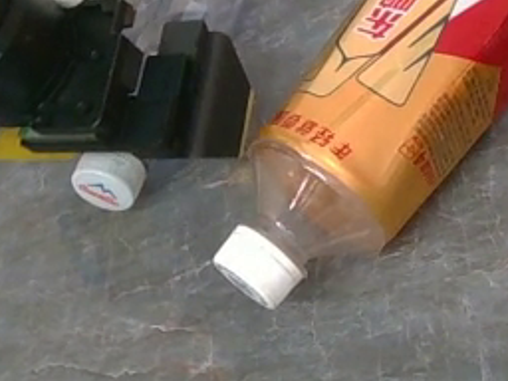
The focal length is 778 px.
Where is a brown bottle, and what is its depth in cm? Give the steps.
Position in the image: (417, 86)
Endpoints: (326, 56), (459, 164)
Apparent size = sqrt((459 - 326)^2 + (164 - 56)^2) = 171 px
True size: about 6.6 cm
Distance = focal length * true size / apparent size = 778 * 6.6 / 171 = 30.0 cm
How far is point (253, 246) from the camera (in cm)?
27.7
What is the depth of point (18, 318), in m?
0.385
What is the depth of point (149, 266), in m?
0.366
